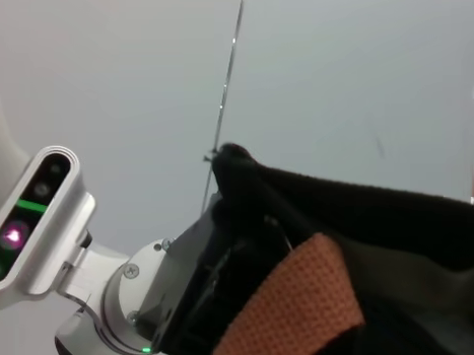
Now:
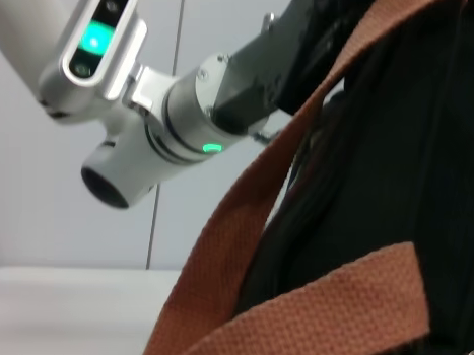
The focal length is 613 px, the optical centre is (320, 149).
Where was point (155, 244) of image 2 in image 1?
out of view
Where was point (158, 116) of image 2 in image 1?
[96, 308]
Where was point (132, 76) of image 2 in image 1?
[69, 262]
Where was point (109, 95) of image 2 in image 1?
[37, 290]
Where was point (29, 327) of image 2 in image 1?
out of view
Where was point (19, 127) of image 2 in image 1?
hidden
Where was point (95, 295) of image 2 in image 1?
out of view
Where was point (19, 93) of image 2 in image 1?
hidden
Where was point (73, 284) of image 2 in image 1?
out of view
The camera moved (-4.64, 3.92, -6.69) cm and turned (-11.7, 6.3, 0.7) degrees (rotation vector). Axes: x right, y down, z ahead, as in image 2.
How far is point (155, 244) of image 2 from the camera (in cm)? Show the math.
In image 1: out of view, so can't triangulate
Estimated depth ≈ 83.1 cm
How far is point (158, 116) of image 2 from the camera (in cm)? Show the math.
In image 1: (96, 308)
Lens distortion: small
With the camera's turn undone = (96, 308) rotated by (11.7, -6.3, -0.7) degrees = (26, 187)
Disparity in x = 26 - 158 = -132 px
Pixels from centre = 26 - 320 = -294 px
Depth = (focal length · move right - pixels from centre · move ahead) / disparity = (613 · (-4.64) - (-294) · (-6.69)) / (-132) = (-2844.32 - 1966.86) / (-132) = -4811.18 / (-132) = 36.4 cm
